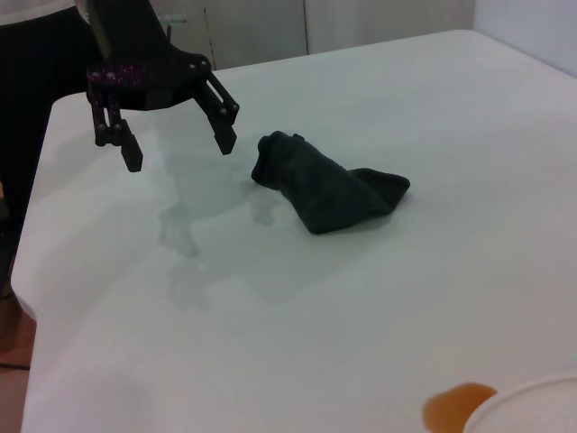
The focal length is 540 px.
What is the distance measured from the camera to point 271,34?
84.32 inches

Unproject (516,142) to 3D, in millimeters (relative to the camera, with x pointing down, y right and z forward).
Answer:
(-71, 211, 523)

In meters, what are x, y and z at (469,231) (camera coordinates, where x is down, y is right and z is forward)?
(0.010, 0.134, 0.420)

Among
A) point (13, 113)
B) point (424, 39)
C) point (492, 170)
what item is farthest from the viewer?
point (13, 113)

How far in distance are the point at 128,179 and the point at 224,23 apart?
1744 millimetres

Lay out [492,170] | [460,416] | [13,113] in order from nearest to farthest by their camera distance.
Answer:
[460,416], [492,170], [13,113]

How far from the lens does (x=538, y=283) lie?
1.213 ft

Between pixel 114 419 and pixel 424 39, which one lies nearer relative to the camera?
pixel 114 419

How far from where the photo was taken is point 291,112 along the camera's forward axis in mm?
612

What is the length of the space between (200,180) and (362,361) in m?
0.248

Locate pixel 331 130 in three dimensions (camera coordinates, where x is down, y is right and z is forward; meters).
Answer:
(-0.092, 0.038, 0.571)

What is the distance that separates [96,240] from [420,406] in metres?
0.277

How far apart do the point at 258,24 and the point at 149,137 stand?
65.80 inches

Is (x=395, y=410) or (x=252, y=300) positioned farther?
(x=252, y=300)

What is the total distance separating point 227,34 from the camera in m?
2.126

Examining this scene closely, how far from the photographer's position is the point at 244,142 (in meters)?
0.558

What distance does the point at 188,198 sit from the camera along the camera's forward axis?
479 millimetres

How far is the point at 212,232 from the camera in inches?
17.17

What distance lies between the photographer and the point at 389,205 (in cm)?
42.1

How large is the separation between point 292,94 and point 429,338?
15.66 inches

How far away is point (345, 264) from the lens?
0.396 metres

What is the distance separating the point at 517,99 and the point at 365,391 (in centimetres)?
42.1
